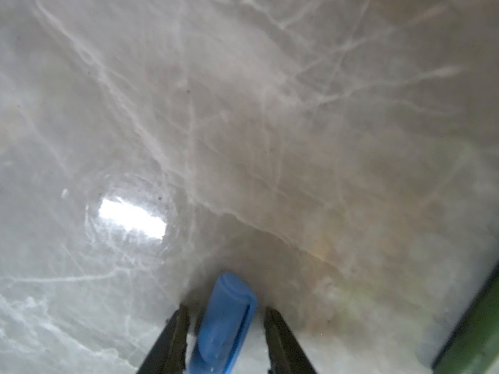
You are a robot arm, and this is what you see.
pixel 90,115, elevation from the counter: 0.0 cm.
